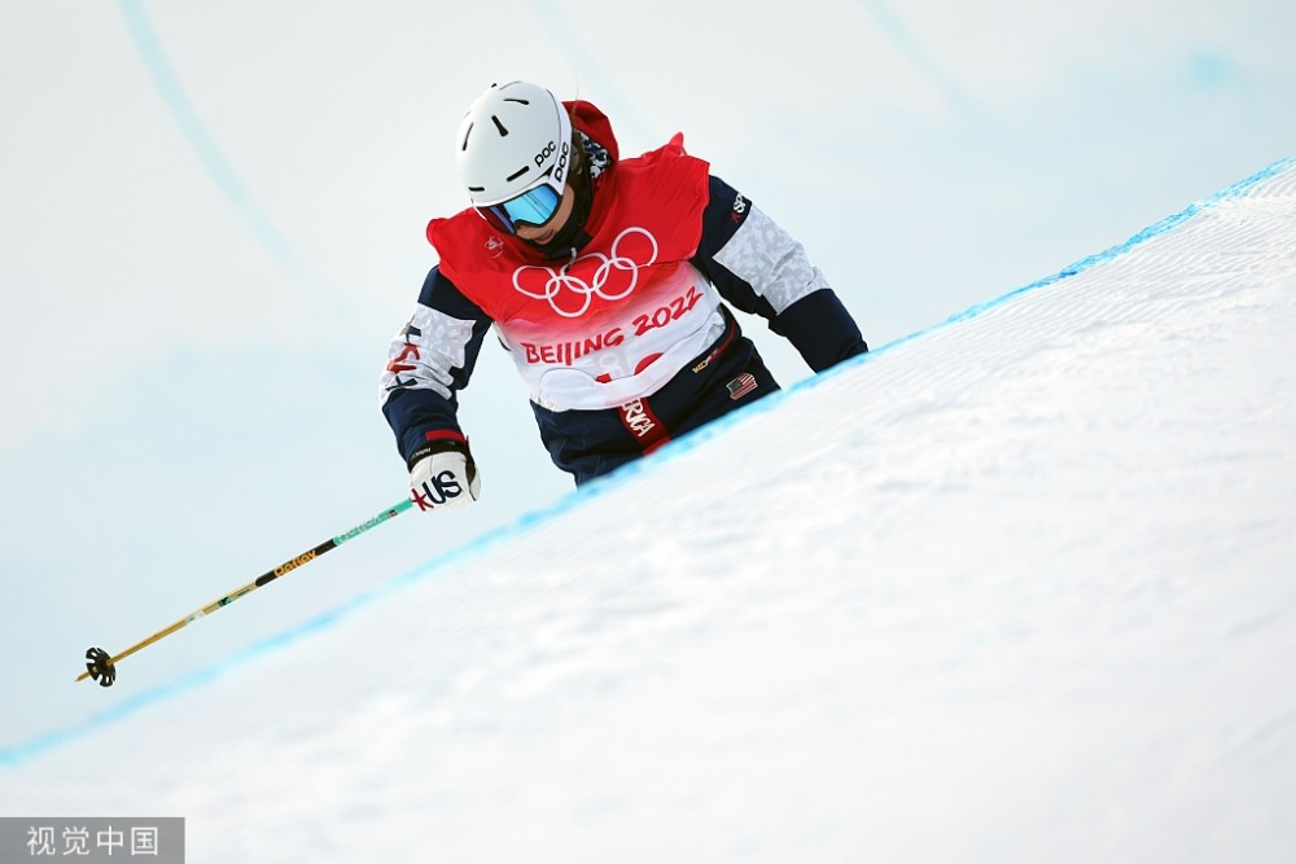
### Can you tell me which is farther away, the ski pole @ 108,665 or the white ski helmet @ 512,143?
The ski pole, by depth.

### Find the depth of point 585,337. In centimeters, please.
I'd estimate 331.3 cm.

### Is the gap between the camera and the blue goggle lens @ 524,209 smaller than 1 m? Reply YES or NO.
NO

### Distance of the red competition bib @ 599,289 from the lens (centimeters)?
Around 327.9 cm.

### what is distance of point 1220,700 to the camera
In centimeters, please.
190.9 cm.

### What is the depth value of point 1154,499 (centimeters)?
I'd estimate 204.2 cm.

